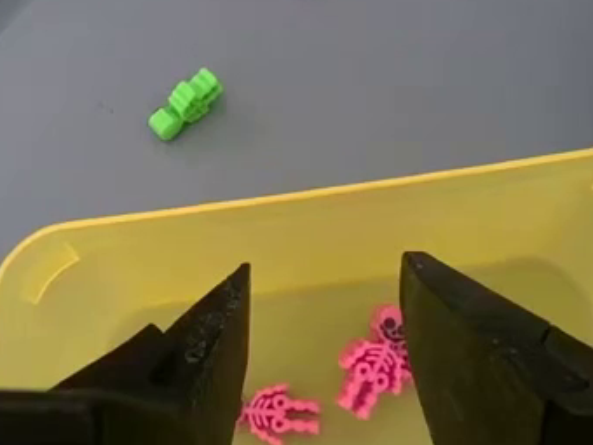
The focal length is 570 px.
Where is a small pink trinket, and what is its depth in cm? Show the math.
Pixel: (264, 414)
Opposite edges: (251, 399), (310, 433)
Size in the image = √((310 − 251)² + (433 − 399)²) = 68 px
Real size ≈ 2.1 cm
Depth = focal length × real size / size in the image = 570 × 2.1 / 68 = 17.6 cm
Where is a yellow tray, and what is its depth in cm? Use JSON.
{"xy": [586, 231], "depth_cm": 17.4}
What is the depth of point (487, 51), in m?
0.245
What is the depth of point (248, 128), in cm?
24.2
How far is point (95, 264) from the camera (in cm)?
17.3
